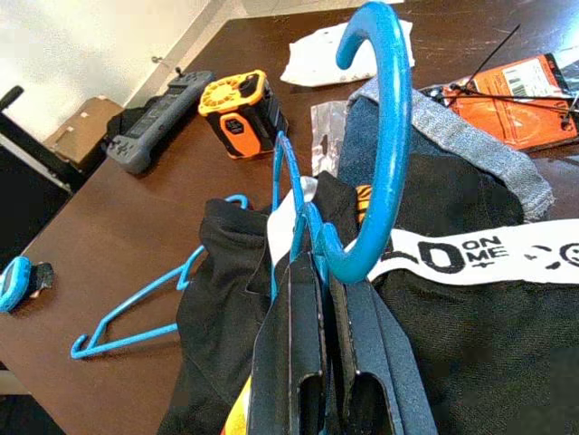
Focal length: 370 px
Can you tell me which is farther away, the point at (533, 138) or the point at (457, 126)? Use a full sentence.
Comparing how far the point at (533, 138) and the point at (457, 126) are from the camera, the farther is the point at (533, 138).
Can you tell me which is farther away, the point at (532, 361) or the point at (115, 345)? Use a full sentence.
Comparing how far the point at (532, 361) and the point at (115, 345) are from the camera, the farther is the point at (115, 345).
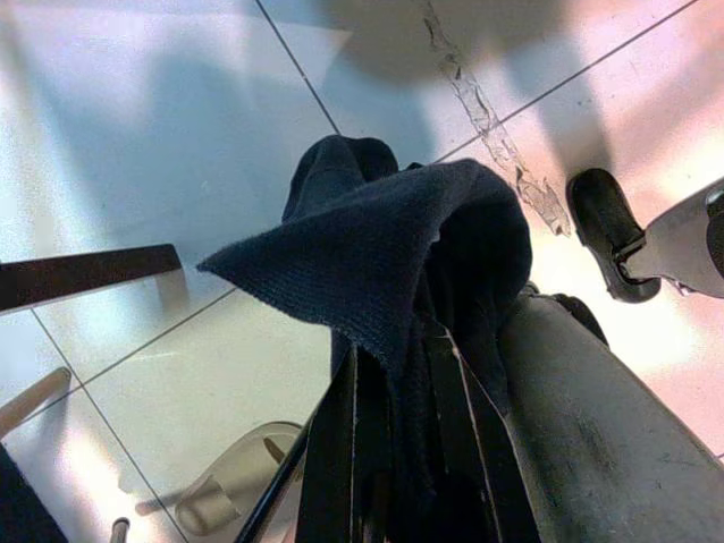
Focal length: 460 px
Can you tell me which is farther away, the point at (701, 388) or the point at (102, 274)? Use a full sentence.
Comparing how far the point at (701, 388) and the point at (102, 274) are from the camera, the farther is the point at (701, 388).
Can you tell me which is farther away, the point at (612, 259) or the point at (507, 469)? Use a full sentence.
Comparing how far the point at (612, 259) and the point at (507, 469) are from the camera, the farther is the point at (612, 259).
